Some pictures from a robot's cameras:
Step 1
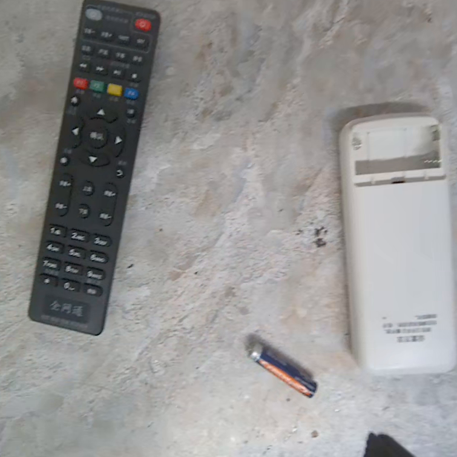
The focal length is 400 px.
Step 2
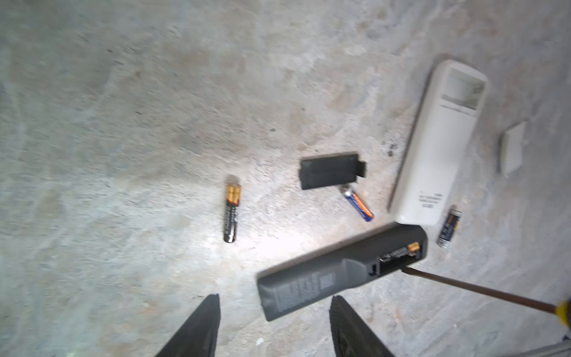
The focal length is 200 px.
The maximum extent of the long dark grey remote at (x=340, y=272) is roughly 17.5 cm.
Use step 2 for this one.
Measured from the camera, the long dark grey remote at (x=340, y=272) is 19.2 cm away.
